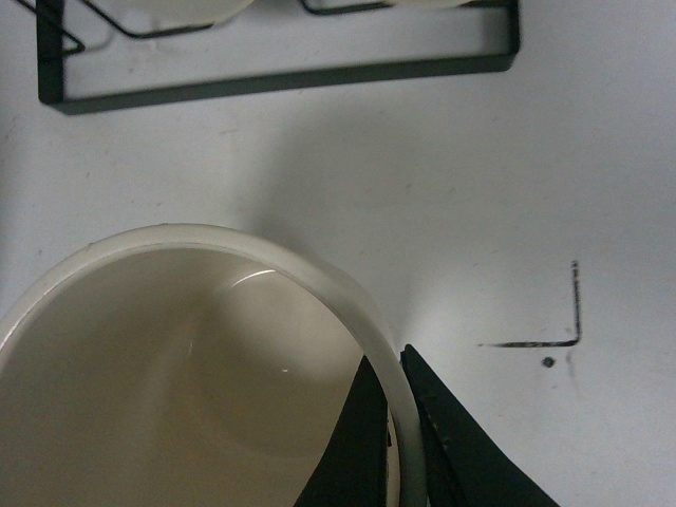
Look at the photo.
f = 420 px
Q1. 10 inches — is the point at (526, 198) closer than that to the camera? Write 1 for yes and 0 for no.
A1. 1

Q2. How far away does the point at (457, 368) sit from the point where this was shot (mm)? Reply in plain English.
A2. Relative to the camera, the point at (457, 368) sits at a depth of 184 millimeters.

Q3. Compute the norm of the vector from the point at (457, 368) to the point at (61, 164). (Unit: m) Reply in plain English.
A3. Measured point to point, the point at (457, 368) and the point at (61, 164) are 0.220 meters apart.

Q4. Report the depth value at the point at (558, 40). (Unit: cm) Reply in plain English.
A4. The camera is separated from the point at (558, 40) by 18.5 centimeters.

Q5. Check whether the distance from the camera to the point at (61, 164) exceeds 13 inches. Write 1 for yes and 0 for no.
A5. 0

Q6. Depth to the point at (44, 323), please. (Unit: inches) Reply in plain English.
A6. Relative to the camera, the point at (44, 323) sits at a depth of 3.3 inches.

